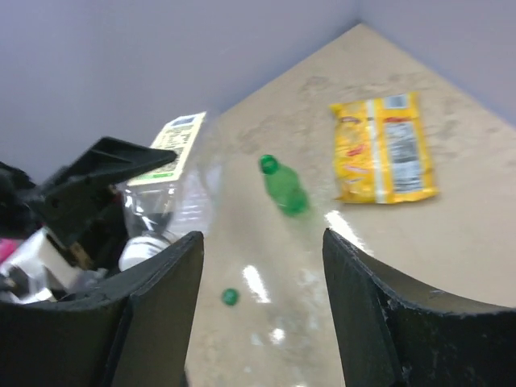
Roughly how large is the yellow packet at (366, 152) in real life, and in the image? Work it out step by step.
True size ≈ 16.5 cm
Edges: (333, 158), (426, 144)
Size in the image = sqrt((426 - 333)^2 + (158 - 144)^2) = 94 px
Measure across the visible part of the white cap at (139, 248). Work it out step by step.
True size ≈ 3.5 cm
Edges: (120, 258), (159, 239)
Size in the image = sqrt((159 - 120)^2 + (258 - 239)^2) = 43 px
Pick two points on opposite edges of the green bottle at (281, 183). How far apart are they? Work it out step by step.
True size ≈ 5.8 cm
Edges: (267, 191), (297, 176)
Size in the image = sqrt((297 - 267)^2 + (191 - 176)^2) = 34 px
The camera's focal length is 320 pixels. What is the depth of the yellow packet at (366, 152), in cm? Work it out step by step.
Distance from the camera = focal length * true size / size in the image = 320 * 16.5 / 94 = 56.2 cm
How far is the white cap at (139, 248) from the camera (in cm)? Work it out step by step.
Distance from the camera = focal length * true size / size in the image = 320 * 3.5 / 43 = 26.0 cm
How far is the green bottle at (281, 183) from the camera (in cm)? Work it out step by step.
Distance from the camera = focal length * true size / size in the image = 320 * 5.8 / 34 = 54.6 cm
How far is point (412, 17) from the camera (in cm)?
62.6
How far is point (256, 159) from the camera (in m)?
0.722
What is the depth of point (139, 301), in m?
0.075
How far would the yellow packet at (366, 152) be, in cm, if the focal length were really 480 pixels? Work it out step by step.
Distance from the camera = focal length * true size / size in the image = 480 * 16.5 / 94 = 84.3 cm
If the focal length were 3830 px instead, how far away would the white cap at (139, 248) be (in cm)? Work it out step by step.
Distance from the camera = focal length * true size / size in the image = 3830 * 3.5 / 43 = 311.7 cm
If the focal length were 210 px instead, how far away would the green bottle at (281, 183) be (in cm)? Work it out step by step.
Distance from the camera = focal length * true size / size in the image = 210 * 5.8 / 34 = 35.8 cm
